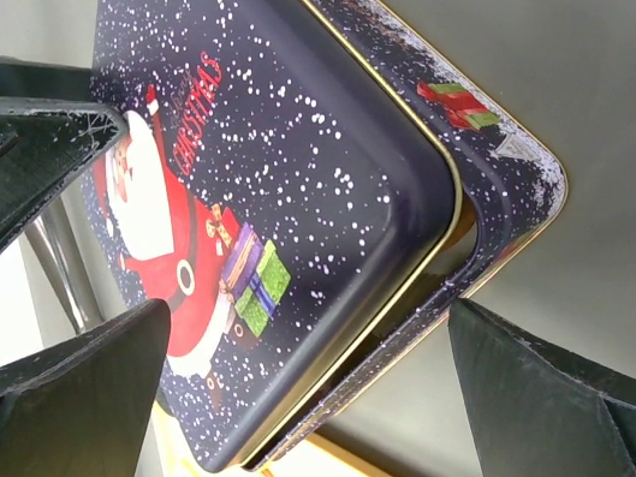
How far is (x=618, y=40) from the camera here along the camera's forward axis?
4.60 inches

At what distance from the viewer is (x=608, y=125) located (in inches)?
4.83

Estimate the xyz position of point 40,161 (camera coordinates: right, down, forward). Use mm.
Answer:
(-99, -28, 168)

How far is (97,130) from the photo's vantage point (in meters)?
0.173

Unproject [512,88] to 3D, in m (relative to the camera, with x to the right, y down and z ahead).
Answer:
(0.057, -0.044, 0.137)

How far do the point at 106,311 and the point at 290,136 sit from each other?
381 mm

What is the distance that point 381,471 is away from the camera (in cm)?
21.7

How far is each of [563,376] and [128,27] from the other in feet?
0.546

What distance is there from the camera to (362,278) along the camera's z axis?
0.103m

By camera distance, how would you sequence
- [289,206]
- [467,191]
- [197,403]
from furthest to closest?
[197,403]
[289,206]
[467,191]

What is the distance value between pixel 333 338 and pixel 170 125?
9.0 centimetres

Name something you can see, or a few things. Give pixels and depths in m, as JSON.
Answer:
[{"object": "lid", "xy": [285, 156], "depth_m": 0.115}]

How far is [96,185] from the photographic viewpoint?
22.4 cm

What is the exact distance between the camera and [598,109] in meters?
0.124

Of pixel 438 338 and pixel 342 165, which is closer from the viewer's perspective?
pixel 342 165

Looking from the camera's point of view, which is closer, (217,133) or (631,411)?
(631,411)

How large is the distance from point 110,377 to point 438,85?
105 millimetres

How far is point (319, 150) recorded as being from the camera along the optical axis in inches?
4.19
